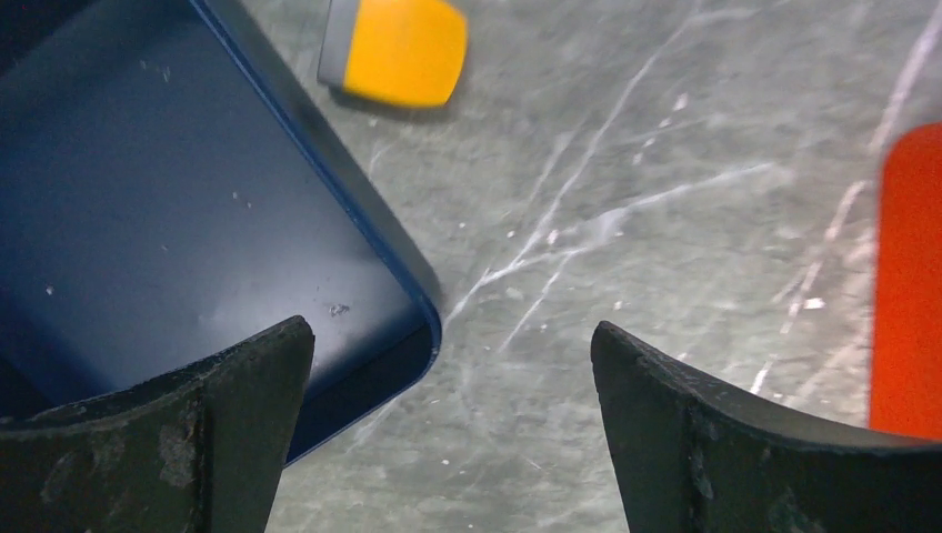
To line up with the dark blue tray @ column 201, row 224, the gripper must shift left.
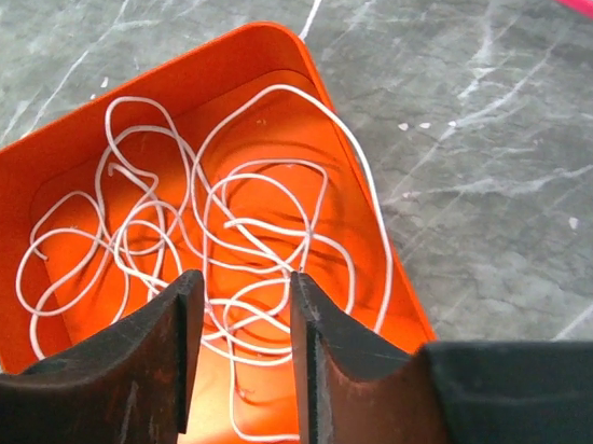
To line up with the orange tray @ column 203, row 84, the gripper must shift left.
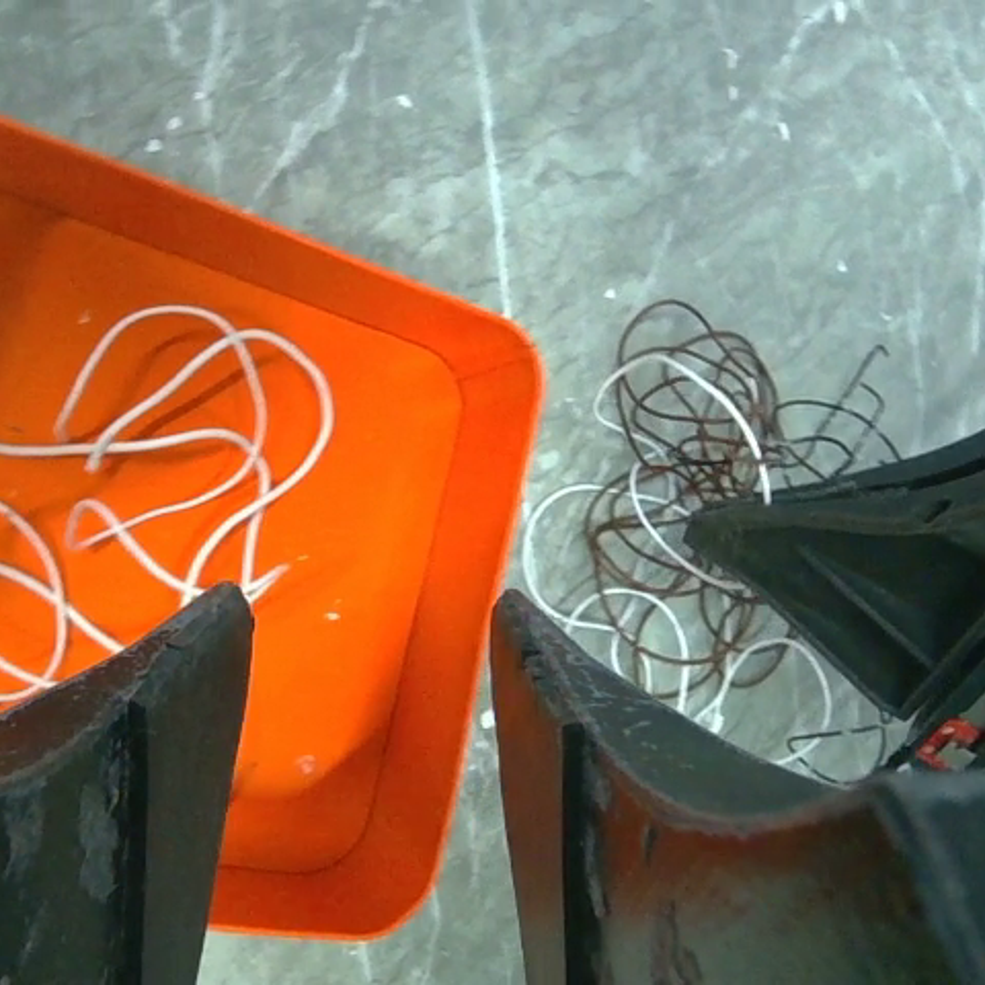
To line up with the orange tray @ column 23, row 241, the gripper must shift left.
